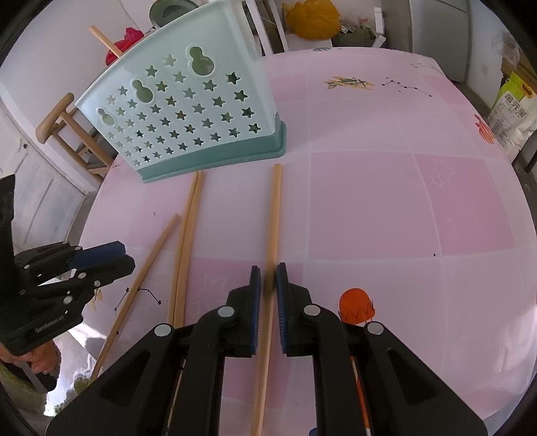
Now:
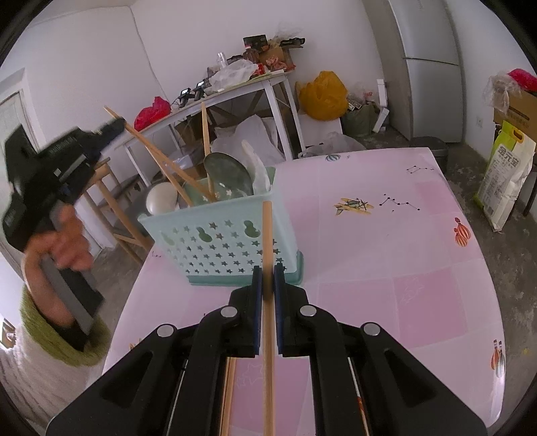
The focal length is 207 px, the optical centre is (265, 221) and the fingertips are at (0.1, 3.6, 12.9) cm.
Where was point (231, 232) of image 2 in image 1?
[174, 75]
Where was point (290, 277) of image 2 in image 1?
[268, 141]
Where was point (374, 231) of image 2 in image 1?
[379, 105]
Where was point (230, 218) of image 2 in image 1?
[171, 52]
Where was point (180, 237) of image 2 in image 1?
[117, 108]
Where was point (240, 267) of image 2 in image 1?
[195, 136]
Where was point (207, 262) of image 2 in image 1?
[154, 139]
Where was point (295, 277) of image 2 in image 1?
[275, 144]
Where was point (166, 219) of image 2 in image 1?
[99, 86]
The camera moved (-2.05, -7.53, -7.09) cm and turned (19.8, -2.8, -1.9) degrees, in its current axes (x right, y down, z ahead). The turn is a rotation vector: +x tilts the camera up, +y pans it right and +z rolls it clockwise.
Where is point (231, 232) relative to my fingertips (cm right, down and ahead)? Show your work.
In image 1: (174, 75)
Lens distortion: too large to triangulate
Depth by eye ≈ 21.5 cm
Right of the camera ≈ -3.7 cm
Down from the camera ≈ 1.1 cm
From the fingertips = (right, down, depth) − fingertips = (-3.7, 1.1, 21.5) − (0.1, 3.6, 12.9) = (-3.8, -2.5, 8.6) cm
Would closing now pinch that exact spot? no
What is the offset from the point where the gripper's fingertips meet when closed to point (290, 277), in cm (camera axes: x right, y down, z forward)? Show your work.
In image 1: (268, 141)
Lens distortion: small
Without the rotation = (268, 141) rotated by (-19.8, 2.8, 1.9) degrees = (279, 216)
Disparity in y = 216 − 277 = -61 px
Pixels from centre = 216 − 221 = -5 px
Depth = (focal length × move down − pixels from centre × move ahead) / disparity = (207 × (-7.53) − (-5) × (-7.09)) / (-61) = (-1558.71 − 35.45) / (-61) = -1594.16 / (-61) = 26.1 cm
Right of the camera = (x − centre x) × depth / focal length = (290 − 265) × 26.1 / 207 = 3.2 cm
Down from the camera = (y − centre y) × depth / focal length = (277 − 221) × 26.1 / 207 = 7.1 cm
From the fingertips = (right, down, depth) − fingertips = (3.2, 7.1, 26.1) − (0.1, 3.6, 12.9) = (3.1, 3.5, 13.2) cm
Would closing now pinch that exact spot? no
